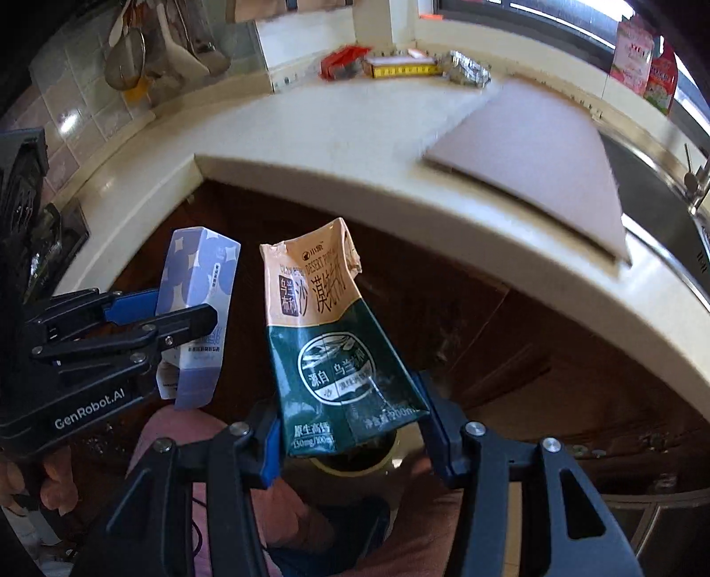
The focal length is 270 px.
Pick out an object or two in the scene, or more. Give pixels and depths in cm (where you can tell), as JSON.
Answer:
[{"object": "crumpled foil ball", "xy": [468, 71]}, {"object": "sink", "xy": [657, 195]}, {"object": "milk carton", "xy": [331, 342], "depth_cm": 11.2}, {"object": "yellow-edged box", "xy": [402, 67]}, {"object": "red wrapper", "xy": [342, 62]}, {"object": "flat cardboard sheet", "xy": [528, 147], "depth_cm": 16.6}]

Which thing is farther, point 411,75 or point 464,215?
point 411,75

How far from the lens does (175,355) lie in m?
0.134

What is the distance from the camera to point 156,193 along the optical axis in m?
0.219

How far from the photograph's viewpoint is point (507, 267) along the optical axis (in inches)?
5.85

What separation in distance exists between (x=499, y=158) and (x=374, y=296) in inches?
7.68

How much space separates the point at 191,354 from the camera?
0.141 meters

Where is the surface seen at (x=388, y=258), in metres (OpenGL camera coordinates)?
(0.027, 0.038, -0.223)

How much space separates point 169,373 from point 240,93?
1.529ft

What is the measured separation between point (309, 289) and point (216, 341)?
81 mm

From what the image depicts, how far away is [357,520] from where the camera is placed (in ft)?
1.674

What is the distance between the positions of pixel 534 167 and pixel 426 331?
0.650ft

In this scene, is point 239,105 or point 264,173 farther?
point 239,105

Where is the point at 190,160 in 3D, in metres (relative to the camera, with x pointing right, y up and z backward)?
(-0.190, 0.165, -0.238)

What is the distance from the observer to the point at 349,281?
0.122 meters

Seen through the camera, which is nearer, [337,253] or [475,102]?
[337,253]

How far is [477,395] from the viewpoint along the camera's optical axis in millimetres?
426

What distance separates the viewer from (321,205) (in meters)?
0.202
